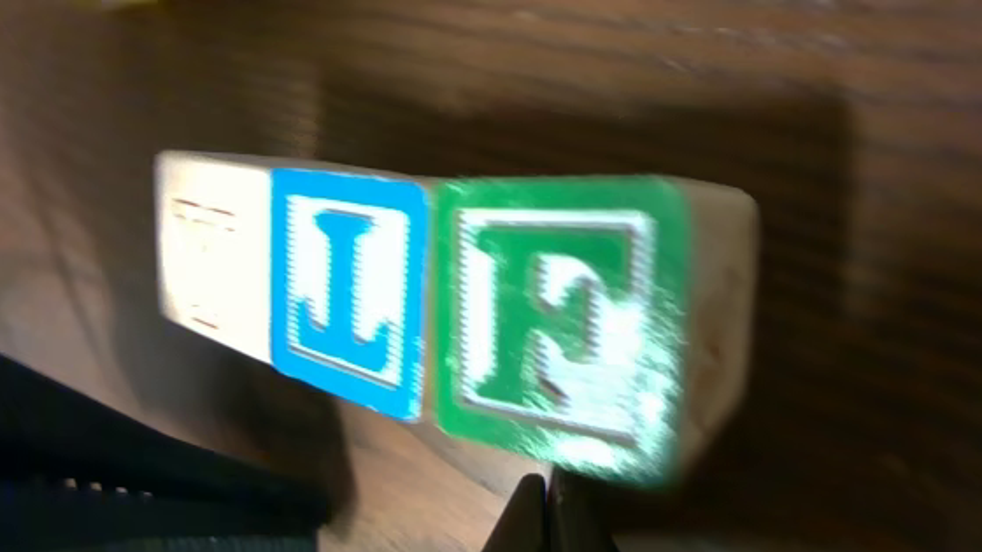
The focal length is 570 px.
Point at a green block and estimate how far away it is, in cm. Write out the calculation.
Location: (560, 263)
Opposite edges: (562, 179), (562, 465)
Size in pixels = 465 - 179 = 286 px
True size ≈ 2.9 cm
Depth = focal length × true size / size in pixels = 570 × 2.9 / 286 = 5.8 cm
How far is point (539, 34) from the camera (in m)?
0.087
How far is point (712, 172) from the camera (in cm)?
7.7
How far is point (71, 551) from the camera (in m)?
0.093
